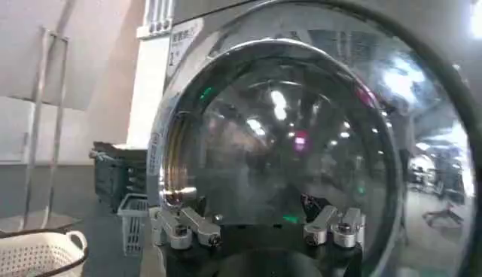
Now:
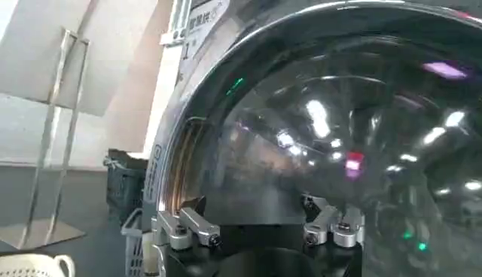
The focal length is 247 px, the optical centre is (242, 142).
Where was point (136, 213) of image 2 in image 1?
[128, 197]
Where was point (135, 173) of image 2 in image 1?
[122, 163]
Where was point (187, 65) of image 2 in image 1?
[172, 70]
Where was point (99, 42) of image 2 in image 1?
[78, 39]
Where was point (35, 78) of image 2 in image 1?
[19, 77]
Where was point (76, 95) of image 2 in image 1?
[60, 92]
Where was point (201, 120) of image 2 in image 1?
[187, 113]
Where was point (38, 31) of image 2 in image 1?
[18, 31]
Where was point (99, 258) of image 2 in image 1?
[96, 240]
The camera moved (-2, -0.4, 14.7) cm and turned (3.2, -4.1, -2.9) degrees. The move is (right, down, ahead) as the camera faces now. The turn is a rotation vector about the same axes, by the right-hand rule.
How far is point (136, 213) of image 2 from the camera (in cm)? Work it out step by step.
In image 1: (128, 197)
Lens distortion: small
With the camera's turn undone = (128, 197) rotated by (-3.2, 4.1, 2.9) degrees = (145, 204)
Shift in x = 145 - 136 = 9 px, too small to triangulate
Depth ≈ 119.5 cm
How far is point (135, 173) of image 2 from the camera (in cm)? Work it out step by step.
In image 1: (122, 163)
Lens distortion: small
With the camera's turn undone = (122, 163) rotated by (-3.2, 4.1, 2.9) degrees = (141, 171)
Shift in x = 141 - 135 = 6 px, too small to triangulate
Depth ≈ 155.6 cm
